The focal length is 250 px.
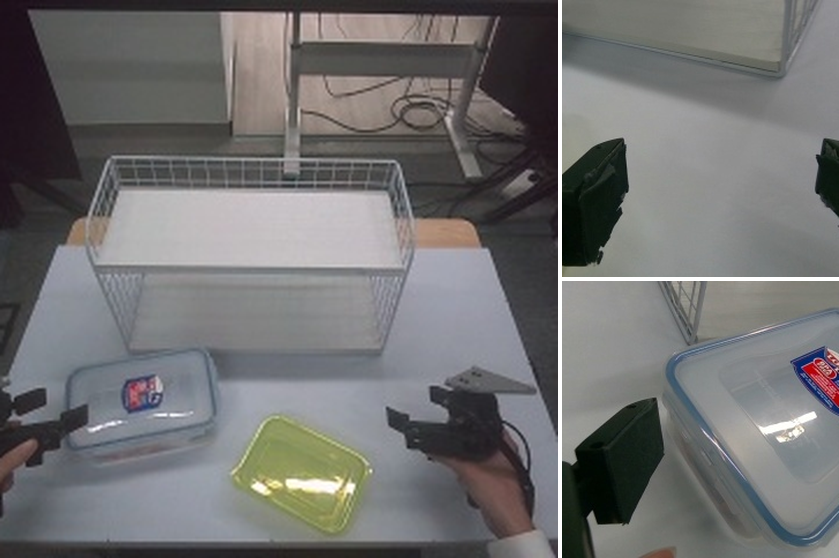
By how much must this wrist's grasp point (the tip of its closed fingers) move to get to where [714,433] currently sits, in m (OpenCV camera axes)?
(-0.014, 0.012, 0.020)

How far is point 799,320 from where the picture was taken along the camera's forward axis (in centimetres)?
18.6

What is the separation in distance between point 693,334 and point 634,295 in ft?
0.272

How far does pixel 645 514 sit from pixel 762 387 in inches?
4.16

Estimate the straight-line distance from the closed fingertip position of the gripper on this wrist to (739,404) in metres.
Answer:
0.032

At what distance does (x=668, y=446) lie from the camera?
18.8 centimetres

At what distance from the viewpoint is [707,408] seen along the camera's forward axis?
5.24 inches

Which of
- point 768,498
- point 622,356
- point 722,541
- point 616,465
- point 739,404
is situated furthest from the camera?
point 622,356

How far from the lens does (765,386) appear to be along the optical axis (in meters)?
0.146

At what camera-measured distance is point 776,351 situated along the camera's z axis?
163 mm

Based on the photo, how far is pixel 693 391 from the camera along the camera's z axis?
13.7cm

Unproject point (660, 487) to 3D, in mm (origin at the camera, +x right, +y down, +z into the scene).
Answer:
(-25, 45, 172)

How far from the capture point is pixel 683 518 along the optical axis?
0.163 meters

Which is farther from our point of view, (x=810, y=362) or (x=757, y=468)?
(x=810, y=362)

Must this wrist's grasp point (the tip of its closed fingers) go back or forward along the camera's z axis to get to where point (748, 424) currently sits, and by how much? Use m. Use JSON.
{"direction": "forward", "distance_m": 0.026}

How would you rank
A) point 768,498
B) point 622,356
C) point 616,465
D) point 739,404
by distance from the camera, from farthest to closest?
point 622,356 > point 739,404 > point 768,498 > point 616,465

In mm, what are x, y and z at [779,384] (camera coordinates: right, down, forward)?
(49, -22, 149)

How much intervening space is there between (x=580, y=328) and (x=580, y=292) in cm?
4.9

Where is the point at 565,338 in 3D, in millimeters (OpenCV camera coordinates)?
(-108, -66, 223)

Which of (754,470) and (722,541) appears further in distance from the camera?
(722,541)

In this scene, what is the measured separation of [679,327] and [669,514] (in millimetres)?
178

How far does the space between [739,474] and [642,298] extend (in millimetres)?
226

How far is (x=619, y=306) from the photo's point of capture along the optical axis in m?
0.255

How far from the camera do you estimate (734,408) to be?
13.5 centimetres

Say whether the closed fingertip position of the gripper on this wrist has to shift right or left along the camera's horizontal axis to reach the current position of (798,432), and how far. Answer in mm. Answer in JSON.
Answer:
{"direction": "right", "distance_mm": 33}

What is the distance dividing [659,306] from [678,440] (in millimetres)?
156
